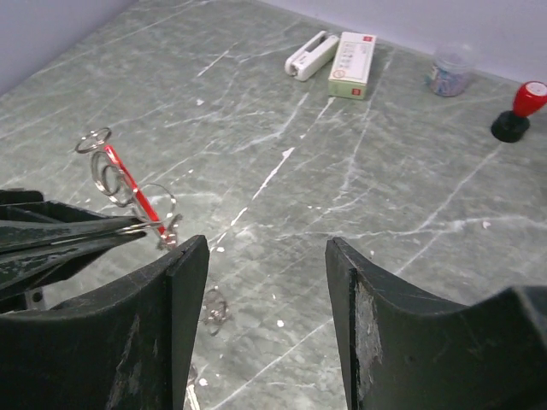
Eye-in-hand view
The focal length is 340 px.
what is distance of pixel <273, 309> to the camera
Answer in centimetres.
It's about 36.2 cm away.
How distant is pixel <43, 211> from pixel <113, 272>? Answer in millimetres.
Best guess: 210 mm.
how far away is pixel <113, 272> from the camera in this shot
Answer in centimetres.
Its depth is about 39.7 cm.
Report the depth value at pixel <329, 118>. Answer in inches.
About 19.5 in from the camera.
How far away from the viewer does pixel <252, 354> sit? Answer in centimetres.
I'd say 34.1 cm.
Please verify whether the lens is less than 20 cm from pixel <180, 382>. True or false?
true
